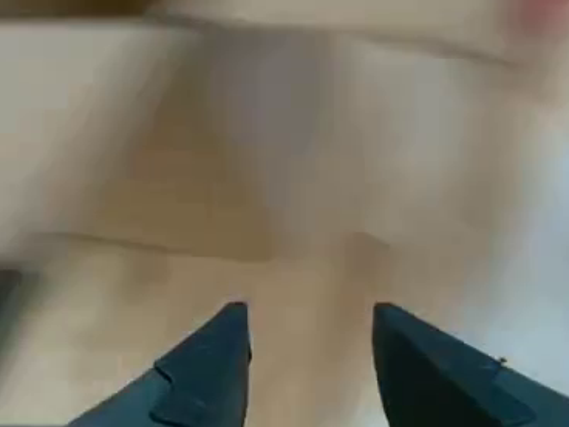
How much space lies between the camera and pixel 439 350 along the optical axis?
0.080 metres

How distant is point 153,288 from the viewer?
1.508 ft

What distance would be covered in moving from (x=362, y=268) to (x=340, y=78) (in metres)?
0.206

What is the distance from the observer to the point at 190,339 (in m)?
0.082

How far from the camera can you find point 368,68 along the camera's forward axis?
0.511m

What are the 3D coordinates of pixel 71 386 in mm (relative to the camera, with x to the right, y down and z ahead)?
(-191, 155, 435)

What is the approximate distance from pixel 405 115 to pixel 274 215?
155 mm

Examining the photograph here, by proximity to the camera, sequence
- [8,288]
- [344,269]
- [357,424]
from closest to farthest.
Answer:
[357,424] → [344,269] → [8,288]

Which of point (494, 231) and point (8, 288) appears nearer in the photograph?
point (494, 231)

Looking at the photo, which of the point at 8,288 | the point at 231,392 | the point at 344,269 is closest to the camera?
the point at 231,392

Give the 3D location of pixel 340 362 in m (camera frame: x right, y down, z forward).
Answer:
(0.044, 0.117, 0.388)

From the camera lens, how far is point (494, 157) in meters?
0.436

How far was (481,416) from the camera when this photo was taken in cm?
6.2

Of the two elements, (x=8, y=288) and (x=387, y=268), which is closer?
(x=387, y=268)

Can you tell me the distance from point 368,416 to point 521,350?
0.121m

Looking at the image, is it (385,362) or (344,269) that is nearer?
(385,362)

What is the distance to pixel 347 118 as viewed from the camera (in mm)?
491

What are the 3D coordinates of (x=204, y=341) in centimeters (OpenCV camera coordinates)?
(-1.3, 2.1, 8.2)

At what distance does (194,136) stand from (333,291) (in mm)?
227

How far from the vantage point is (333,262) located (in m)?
0.428

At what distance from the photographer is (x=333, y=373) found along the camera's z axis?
386 mm

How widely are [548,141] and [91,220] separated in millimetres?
435

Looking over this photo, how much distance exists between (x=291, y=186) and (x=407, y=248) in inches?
4.82
